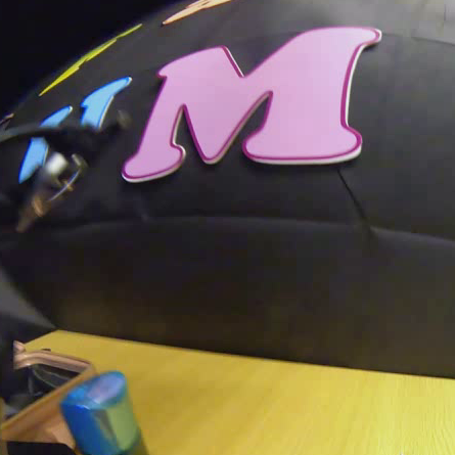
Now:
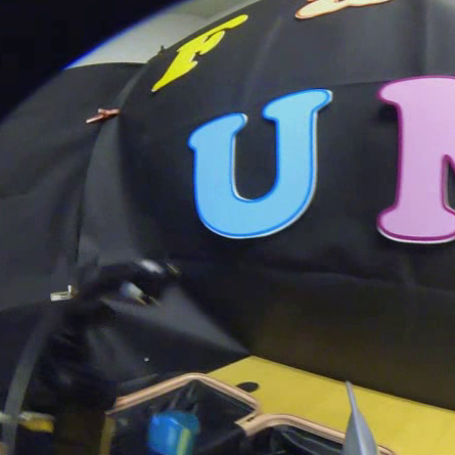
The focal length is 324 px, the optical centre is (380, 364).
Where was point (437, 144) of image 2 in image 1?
[180, 98]
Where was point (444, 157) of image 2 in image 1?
[181, 106]
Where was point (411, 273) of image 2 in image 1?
[146, 208]
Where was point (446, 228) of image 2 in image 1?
[170, 161]
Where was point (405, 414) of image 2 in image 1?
[158, 358]
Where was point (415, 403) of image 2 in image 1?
[172, 348]
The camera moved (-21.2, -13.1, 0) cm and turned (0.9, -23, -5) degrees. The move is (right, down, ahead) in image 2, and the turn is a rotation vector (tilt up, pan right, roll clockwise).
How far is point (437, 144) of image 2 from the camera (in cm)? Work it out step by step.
Match in image 1: (180, 98)
Lens distortion: too large to triangulate
Estimated depth ≈ 32.4 cm
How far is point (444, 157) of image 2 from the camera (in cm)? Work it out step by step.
Match in image 1: (181, 106)
Lens distortion: too large to triangulate
Estimated depth ≈ 33.1 cm
